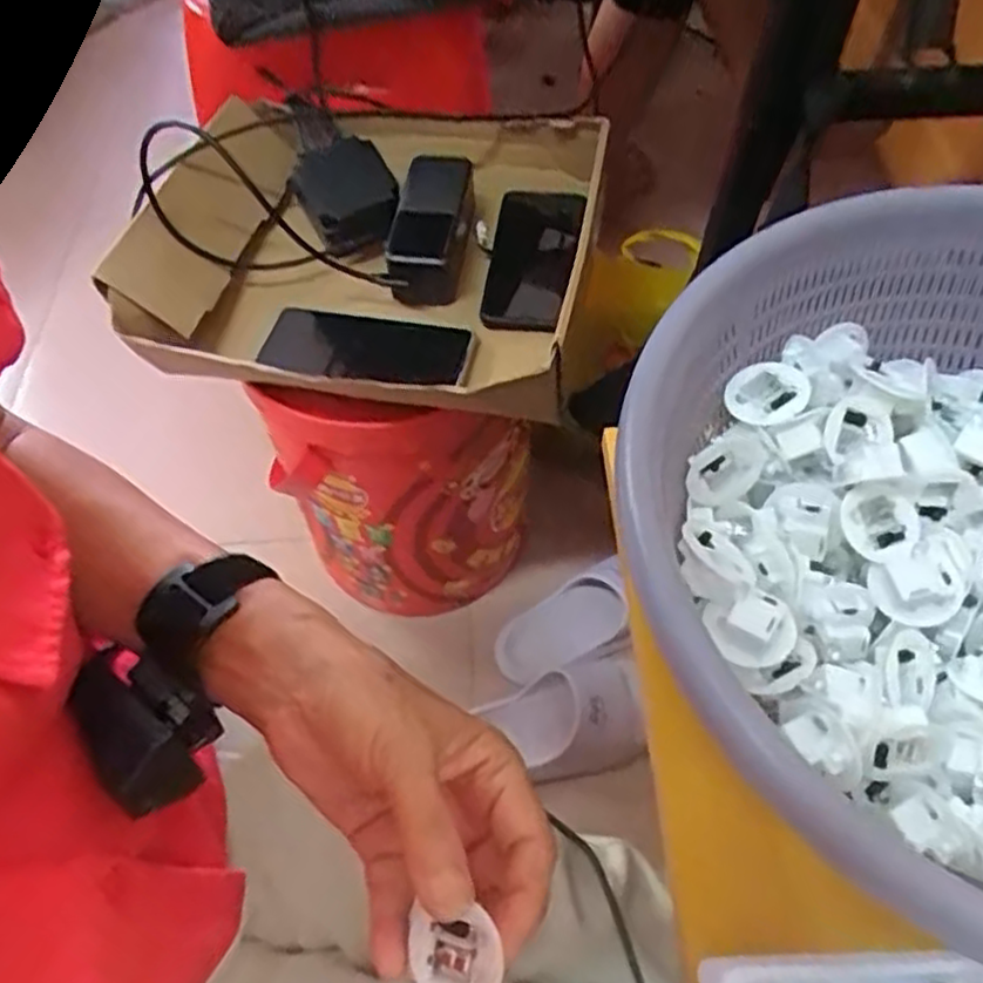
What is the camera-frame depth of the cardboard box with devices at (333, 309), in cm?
65.5
